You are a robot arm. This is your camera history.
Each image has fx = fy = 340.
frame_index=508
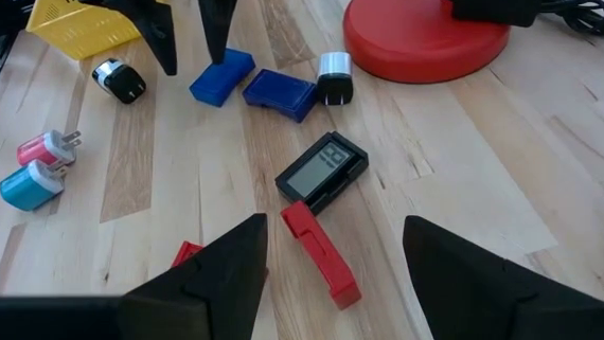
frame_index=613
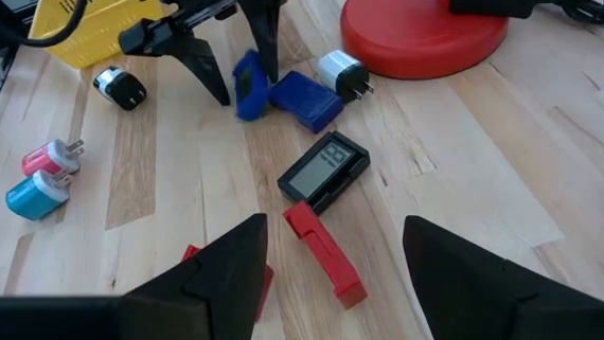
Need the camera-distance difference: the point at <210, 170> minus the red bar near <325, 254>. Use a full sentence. Seen from the camera, the point at <210, 170> lies further off than the red bar near <325, 254> by about 4.0in.
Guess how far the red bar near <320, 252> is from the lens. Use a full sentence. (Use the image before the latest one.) Looking through the camera, the red bar near <320, 252> is about 7.6in away.
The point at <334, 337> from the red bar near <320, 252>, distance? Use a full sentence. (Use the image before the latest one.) The Euclidean distance from the point at <334, 337> to the red bar near <320, 252> measures 2.0in.
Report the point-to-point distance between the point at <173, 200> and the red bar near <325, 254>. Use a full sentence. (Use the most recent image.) As the crow flies, the point at <173, 200> to the red bar near <325, 254> is 6.0in.
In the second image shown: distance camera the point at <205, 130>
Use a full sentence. From where the picture was taken, the point at <205, 130> is about 12.7in away.
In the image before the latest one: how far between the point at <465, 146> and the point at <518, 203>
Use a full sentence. The distance separating the point at <465, 146> and the point at <518, 203> is roughly 2.1in.
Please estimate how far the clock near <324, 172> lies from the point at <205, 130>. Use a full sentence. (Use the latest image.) The clock near <324, 172> and the point at <205, 130> are 5.3in apart.
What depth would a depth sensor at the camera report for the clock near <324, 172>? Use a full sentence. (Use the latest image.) The distance from the camera to the clock near <324, 172> is 9.8in.
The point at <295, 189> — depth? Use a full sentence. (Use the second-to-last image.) From the lens, the point at <295, 189> is about 9.7in away.
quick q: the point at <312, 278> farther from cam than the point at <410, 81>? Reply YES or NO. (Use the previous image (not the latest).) NO
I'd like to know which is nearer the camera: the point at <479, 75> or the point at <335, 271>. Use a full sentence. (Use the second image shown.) Of the point at <479, 75> and the point at <335, 271>, the one in front from the camera's view is the point at <335, 271>.
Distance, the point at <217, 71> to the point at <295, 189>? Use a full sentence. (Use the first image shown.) A string stretched from the point at <217, 71> to the point at <295, 189> would measure 6.3in.
